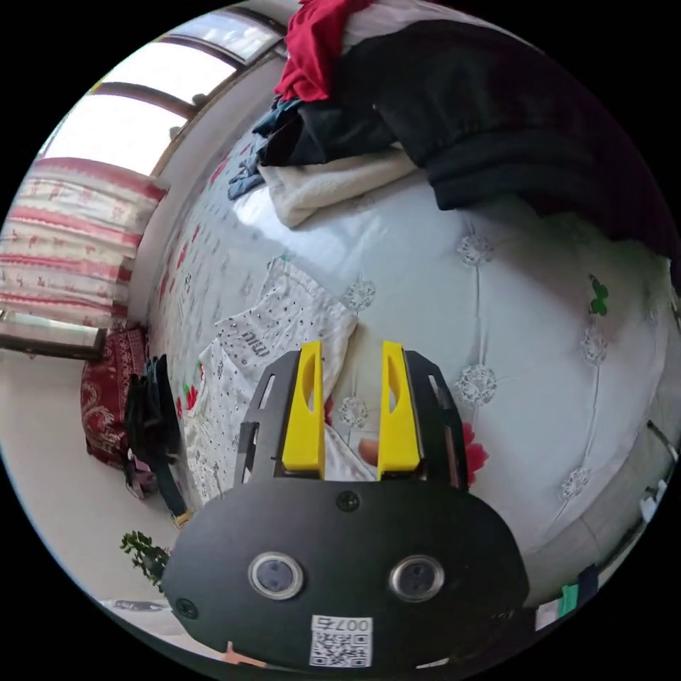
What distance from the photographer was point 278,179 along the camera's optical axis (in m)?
0.317

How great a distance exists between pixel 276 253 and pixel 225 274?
0.202 metres

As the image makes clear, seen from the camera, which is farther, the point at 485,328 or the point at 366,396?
the point at 366,396

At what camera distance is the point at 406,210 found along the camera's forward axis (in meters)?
0.194

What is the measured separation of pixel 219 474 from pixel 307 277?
1.599 ft

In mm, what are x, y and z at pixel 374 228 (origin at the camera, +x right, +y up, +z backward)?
(39, 142, -213)

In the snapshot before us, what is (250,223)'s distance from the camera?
1.270 ft

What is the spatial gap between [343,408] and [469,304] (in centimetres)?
16.5

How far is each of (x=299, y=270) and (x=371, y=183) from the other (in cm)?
15.7

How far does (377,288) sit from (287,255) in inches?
6.87

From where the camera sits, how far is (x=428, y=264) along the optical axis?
17.8 cm

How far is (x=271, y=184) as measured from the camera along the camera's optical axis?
326 mm

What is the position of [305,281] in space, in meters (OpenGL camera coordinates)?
(-0.050, 0.090, -0.261)

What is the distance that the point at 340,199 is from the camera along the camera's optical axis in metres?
0.234

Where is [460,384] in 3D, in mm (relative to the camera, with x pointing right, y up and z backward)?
(104, -33, -155)

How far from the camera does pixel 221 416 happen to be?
0.361 metres

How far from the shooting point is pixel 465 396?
15.1cm

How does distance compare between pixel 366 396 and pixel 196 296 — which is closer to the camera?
pixel 366 396

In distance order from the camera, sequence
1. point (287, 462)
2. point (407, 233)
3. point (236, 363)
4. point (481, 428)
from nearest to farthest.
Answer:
point (287, 462), point (481, 428), point (407, 233), point (236, 363)

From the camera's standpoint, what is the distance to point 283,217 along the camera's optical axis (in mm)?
283

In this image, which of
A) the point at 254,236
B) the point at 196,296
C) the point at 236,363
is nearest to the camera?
the point at 236,363

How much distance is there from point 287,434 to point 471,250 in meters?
0.212

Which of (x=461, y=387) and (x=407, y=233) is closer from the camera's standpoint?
(x=461, y=387)
